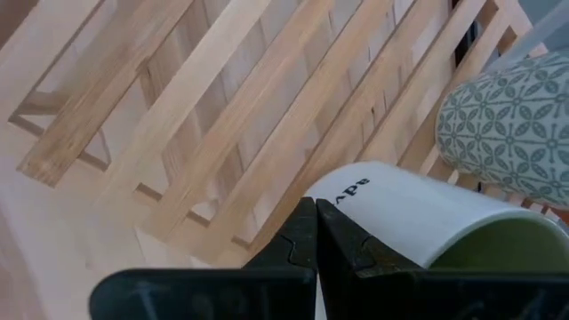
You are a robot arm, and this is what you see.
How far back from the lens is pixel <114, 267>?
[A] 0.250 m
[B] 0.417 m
A
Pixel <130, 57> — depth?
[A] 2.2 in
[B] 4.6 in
B
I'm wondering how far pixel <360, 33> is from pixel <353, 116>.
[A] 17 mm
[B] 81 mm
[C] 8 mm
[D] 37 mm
D
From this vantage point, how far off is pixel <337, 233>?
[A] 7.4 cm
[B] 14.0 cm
A
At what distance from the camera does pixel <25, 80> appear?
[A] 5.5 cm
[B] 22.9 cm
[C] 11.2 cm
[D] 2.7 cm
C
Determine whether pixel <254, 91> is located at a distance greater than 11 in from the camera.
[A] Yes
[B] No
B
